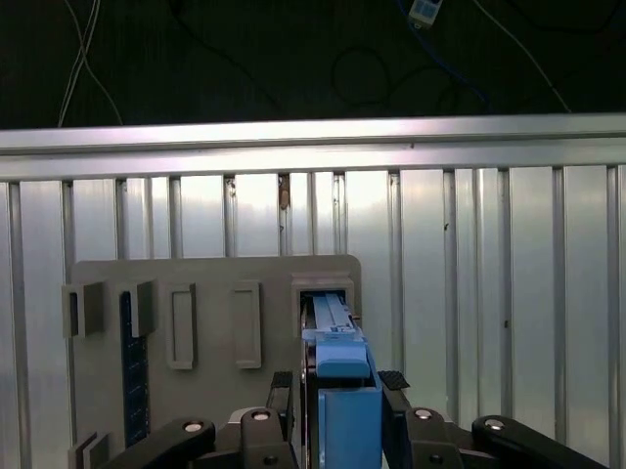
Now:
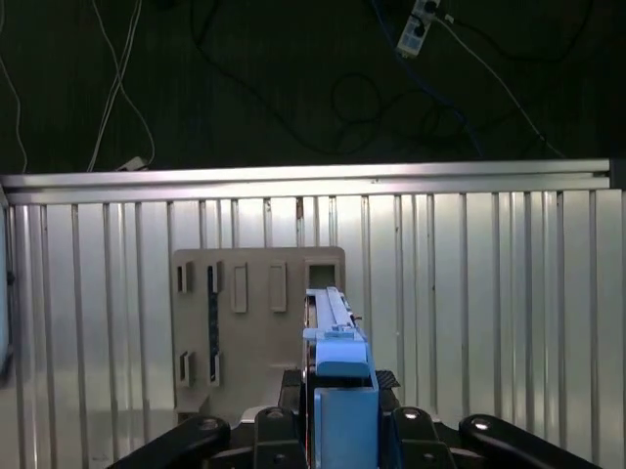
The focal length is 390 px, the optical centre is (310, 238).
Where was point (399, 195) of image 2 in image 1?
[451, 170]
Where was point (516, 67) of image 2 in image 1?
[548, 40]
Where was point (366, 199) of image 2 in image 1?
[395, 177]
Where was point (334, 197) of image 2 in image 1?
[341, 174]
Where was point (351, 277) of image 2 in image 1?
[372, 310]
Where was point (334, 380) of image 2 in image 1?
on the gripper
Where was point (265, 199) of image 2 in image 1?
[227, 177]
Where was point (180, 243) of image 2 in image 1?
[84, 252]
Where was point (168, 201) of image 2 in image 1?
[64, 181]
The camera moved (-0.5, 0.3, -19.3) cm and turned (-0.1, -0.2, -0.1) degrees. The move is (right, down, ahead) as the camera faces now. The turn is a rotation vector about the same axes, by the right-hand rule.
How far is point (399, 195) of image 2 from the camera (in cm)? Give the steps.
In image 1: (451, 170)
Lens distortion: small
Without the rotation = (451, 170) rotated by (0.1, 0.2, 0.1) degrees = (453, 169)
Shift in x = 453 - 399 = 54 px
Pixels from centre = 453 - 310 = 143 px
Depth = (focal length · move right - pixels from centre · move ahead) / shift = (390 · (-0.5) - 143 · (-19.3)) / 54 = (-195 - (-2759.9)) / 54 = 2564.9 / 54 = 47.5 cm
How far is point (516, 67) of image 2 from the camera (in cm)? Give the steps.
In image 1: (548, 40)
Lens distortion: small
Without the rotation = (548, 40) rotated by (0.1, 0.2, 0.1) degrees = (550, 39)
Shift in x = 550 - 516 = 34 px
Pixels from centre = 550 - 310 = 240 px
Depth = (focal length · move right - pixels from centre · move ahead) / shift = (390 · (-0.5) - 240 · (-19.3)) / 34 = (-195 - (-4632)) / 34 = 4437 / 34 = 130.5 cm
